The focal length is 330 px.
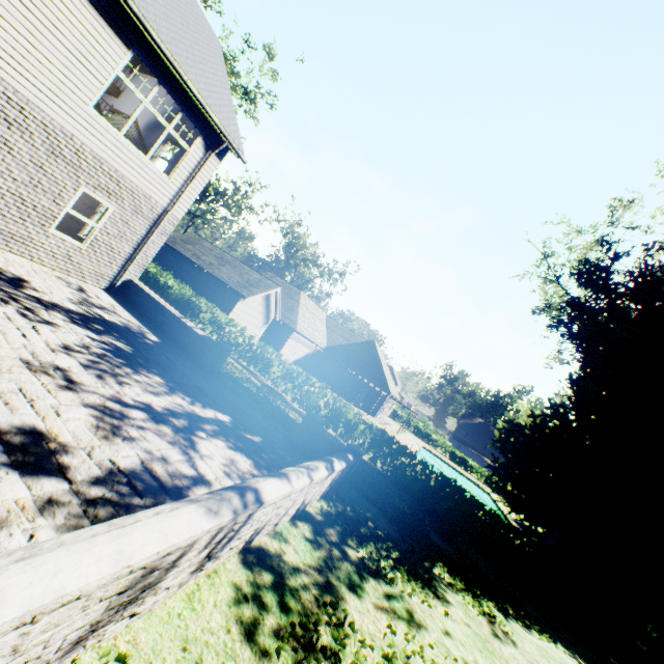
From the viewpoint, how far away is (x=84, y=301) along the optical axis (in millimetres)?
9000

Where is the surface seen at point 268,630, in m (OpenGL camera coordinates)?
(-0.64, -2.98, -3.32)

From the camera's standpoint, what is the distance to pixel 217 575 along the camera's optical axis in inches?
138

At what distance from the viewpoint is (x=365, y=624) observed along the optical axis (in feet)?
14.1

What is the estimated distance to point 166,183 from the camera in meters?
11.2

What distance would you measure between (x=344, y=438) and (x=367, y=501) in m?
8.27

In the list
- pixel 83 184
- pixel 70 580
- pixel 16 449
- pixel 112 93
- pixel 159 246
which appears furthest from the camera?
pixel 112 93

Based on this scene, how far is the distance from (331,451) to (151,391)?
14.3 feet

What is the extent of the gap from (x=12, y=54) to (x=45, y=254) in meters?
4.64

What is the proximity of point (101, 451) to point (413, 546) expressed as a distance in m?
6.76

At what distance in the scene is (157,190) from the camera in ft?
36.4

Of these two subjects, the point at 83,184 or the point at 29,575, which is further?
the point at 83,184

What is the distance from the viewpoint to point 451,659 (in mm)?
4781

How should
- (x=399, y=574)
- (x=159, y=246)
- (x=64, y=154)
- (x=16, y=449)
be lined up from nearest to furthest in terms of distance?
(x=16, y=449) < (x=399, y=574) < (x=64, y=154) < (x=159, y=246)

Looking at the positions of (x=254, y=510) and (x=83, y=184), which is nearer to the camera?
(x=254, y=510)

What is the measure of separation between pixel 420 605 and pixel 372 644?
2073 millimetres

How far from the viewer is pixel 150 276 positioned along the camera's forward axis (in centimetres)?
2397

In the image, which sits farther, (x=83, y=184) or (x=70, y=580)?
(x=83, y=184)

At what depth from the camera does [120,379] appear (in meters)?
6.16

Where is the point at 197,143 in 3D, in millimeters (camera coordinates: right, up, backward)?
(-4594, 6438, -11352)

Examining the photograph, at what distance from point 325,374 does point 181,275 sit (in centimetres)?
2164

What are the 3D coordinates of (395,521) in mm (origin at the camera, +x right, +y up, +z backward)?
(1607, -4767, -8359)

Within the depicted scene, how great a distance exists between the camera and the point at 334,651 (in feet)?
11.5
